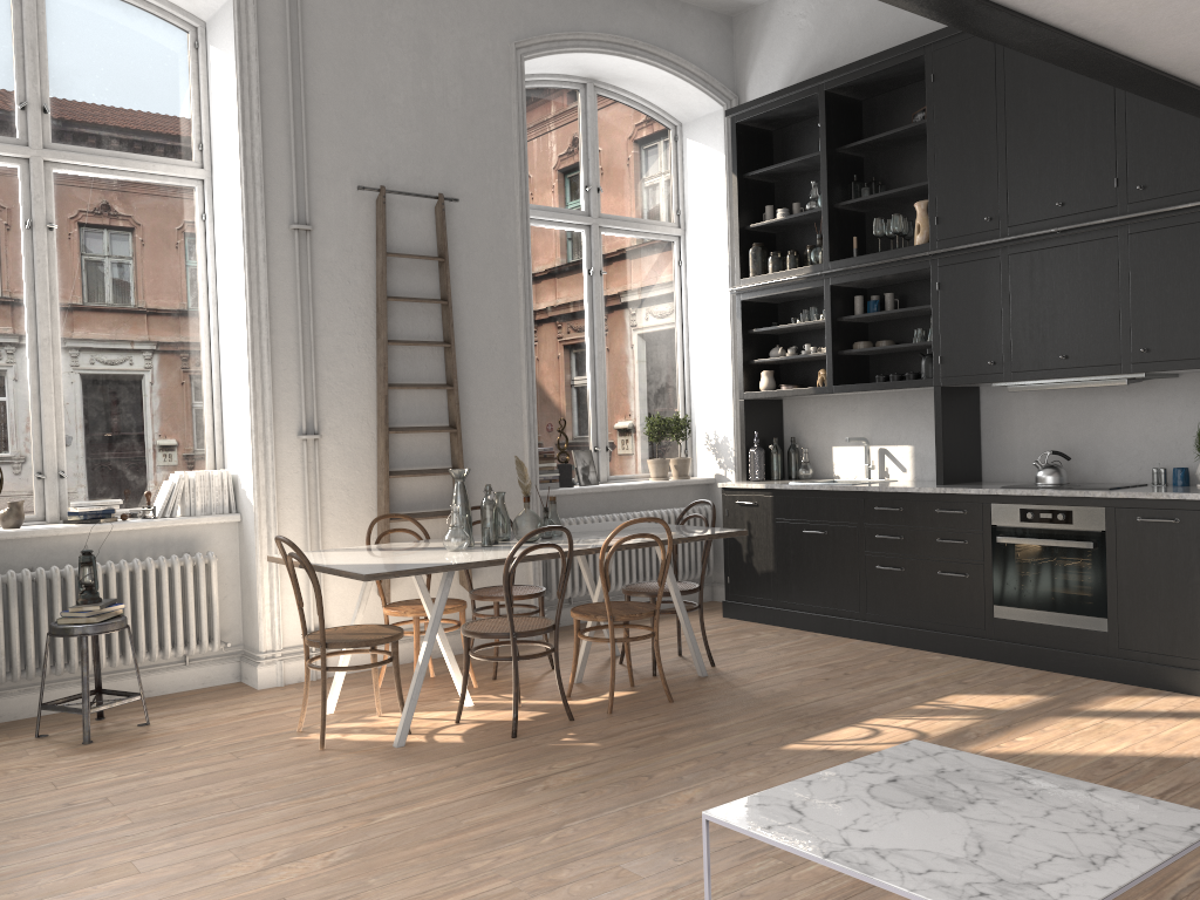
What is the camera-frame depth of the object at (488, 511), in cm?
524.7
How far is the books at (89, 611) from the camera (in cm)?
492.9
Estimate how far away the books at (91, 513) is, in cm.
542.9
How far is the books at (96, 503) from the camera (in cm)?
544.8
